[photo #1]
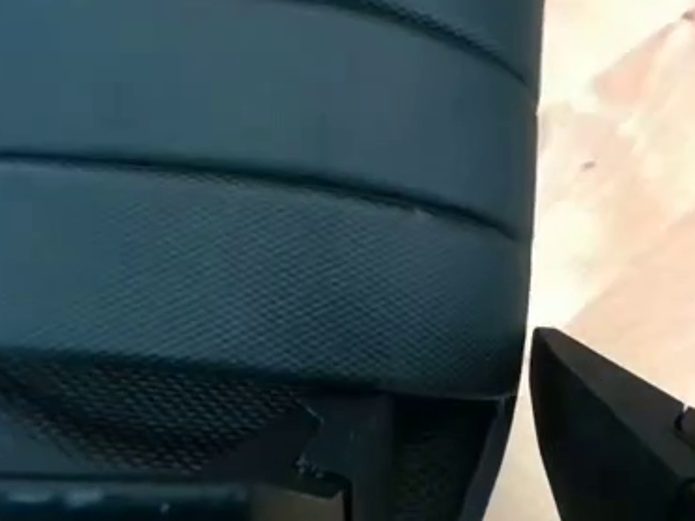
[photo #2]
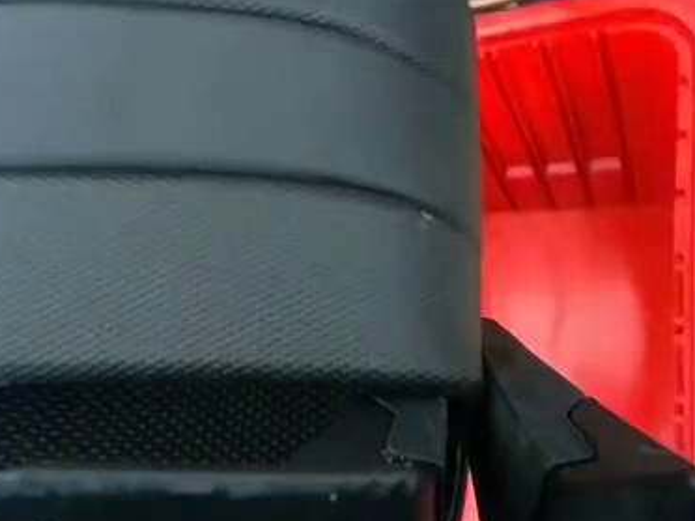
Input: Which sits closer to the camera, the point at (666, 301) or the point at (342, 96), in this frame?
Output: The point at (342, 96).
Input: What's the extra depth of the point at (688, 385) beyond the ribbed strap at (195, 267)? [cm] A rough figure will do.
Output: 15 centimeters.
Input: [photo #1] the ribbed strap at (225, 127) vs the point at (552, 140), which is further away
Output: The point at (552, 140).
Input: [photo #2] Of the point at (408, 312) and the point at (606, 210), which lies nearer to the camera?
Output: The point at (408, 312).
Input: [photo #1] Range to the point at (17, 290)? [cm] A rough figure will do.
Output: 8 centimeters.
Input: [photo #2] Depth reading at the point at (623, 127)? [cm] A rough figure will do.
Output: 40 centimeters.
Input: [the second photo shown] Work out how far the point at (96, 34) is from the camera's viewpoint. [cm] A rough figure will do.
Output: 8 centimeters.
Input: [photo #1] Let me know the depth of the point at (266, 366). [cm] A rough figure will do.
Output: 8 centimeters.
